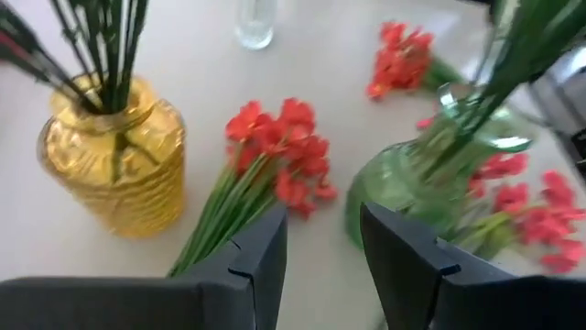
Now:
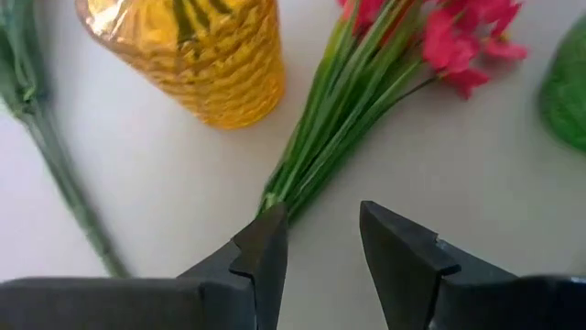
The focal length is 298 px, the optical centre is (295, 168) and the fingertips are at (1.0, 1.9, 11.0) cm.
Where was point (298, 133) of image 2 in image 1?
[191, 242]
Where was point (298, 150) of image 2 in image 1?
[192, 250]
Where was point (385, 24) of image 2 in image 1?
[254, 171]
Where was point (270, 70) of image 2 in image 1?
[176, 196]
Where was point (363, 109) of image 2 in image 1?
[240, 224]
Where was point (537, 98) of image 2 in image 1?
[344, 221]
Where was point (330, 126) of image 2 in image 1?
[216, 234]
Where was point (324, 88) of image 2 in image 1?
[213, 209]
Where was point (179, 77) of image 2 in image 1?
[108, 203]
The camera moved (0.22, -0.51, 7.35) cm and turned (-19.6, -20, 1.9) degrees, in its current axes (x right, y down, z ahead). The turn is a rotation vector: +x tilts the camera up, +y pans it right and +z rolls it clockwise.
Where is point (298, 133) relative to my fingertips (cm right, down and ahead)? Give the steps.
Match in image 1: (191, 242)
Lens distortion: small
Corrected for the turn = (191, 242) rotated by (19.6, 20, -1.9) degrees = (302, 138)
Shift in y = 138 - 133 = 5 px, too small to triangulate
Depth by eye ≈ 14.4 cm
Right of the camera = (x - centre x) · depth / focal length = (298 - 295) · 14.4 / 298 = 0.1 cm
Down from the camera = (y - centre y) · depth / focal length = (133 - 168) · 14.4 / 298 = -1.7 cm
From the fingertips = (right, down, depth) - fingertips = (0.1, -1.7, 14.4) - (1.0, 1.9, 11.0) = (-0.9, -3.6, 3.4) cm
Would closing now pinch that exact spot? no
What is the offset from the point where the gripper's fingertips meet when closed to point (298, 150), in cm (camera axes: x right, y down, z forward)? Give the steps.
Match in image 1: (192, 250)
Lens distortion: small
Corrected for the turn = (192, 250) rotated by (19.6, 20, -1.9) degrees = (303, 145)
Shift in x = 303 - 298 = 5 px, too small to triangulate
Depth by eye ≈ 14.4 cm
Right of the camera = (x - centre x) · depth / focal length = (298 - 295) · 14.4 / 298 = 0.1 cm
Down from the camera = (y - centre y) · depth / focal length = (150 - 168) · 14.4 / 298 = -0.9 cm
From the fingertips = (right, down, depth) - fingertips = (0.1, -0.9, 14.4) - (1.0, 1.9, 11.0) = (-0.9, -2.8, 3.4) cm
Would closing now pinch that exact spot? no
